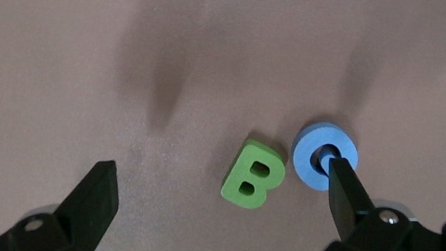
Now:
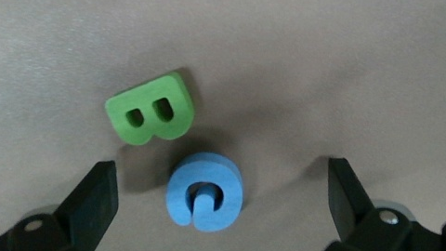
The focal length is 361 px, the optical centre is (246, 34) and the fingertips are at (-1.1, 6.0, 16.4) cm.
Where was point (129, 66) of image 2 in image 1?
[216, 158]
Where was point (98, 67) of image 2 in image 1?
[197, 174]
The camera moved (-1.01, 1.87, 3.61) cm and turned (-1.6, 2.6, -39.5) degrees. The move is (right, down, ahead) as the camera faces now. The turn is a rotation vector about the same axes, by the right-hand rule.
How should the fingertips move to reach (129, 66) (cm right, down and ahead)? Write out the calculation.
Match in image 1: (216, 158)
Lens distortion: small
Without the rotation = (216, 158) rotated by (1.6, -2.6, 39.5) degrees = (132, 96)
Shift in y = 96 - 66 = 30 px
Pixels from centre = 96 - 34 = 62 px
Depth = (focal length · move down - pixels from centre · move ahead) / shift = (361 · 1.87 - 62 · 3.61) / 30 = (675.07 - 223.82) / 30 = 451.25 / 30 = 15.0 cm
Right of the camera = (x - centre x) · depth / focal length = (129 - 246) · 15.0 / 361 = -4.9 cm
Down from the camera = (y - centre y) · depth / focal length = (66 - 34) · 15.0 / 361 = 1.3 cm
Offset = (right, down, depth) - fingertips = (-4.9, 1.3, 15.0) - (-1.1, 6.0, 16.4) = (-3.8, -4.7, -1.4) cm
If I closed now, would that point be between the fingertips? no
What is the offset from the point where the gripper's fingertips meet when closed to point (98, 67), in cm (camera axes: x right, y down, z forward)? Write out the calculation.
Match in image 1: (197, 174)
Lens distortion: small
Without the rotation = (197, 174) rotated by (1.6, -2.6, 39.5) degrees = (107, 96)
Shift in y = 96 - 67 = 29 px
Pixels from centre = 96 - 34 = 62 px
Depth = (focal length · move down - pixels from centre · move ahead) / shift = (361 · 1.87 - 62 · 3.61) / 29 = (675.07 - 223.82) / 29 = 451.25 / 29 = 15.6 cm
Right of the camera = (x - centre x) · depth / focal length = (98 - 246) · 15.6 / 361 = -6.4 cm
Down from the camera = (y - centre y) · depth / focal length = (67 - 34) · 15.6 / 361 = 1.4 cm
Offset = (right, down, depth) - fingertips = (-6.4, 1.4, 15.6) - (-1.1, 6.0, 16.4) = (-5.3, -4.6, -0.8) cm
If I closed now, would that point be between the fingertips? no
